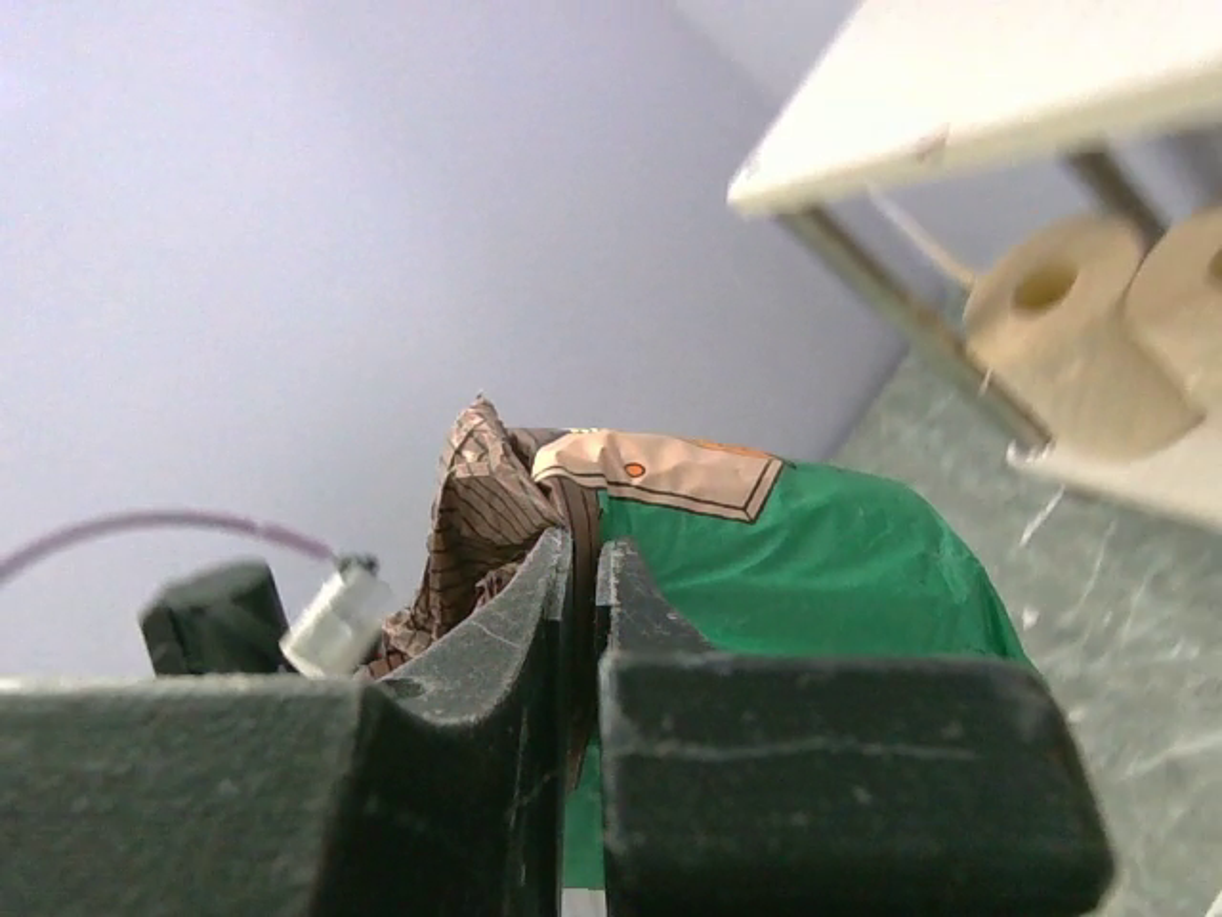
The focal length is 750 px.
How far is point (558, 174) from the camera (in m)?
0.71
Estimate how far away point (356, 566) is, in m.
0.40
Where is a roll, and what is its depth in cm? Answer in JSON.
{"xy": [1051, 335], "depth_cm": 42.5}
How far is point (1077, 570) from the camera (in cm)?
51.8
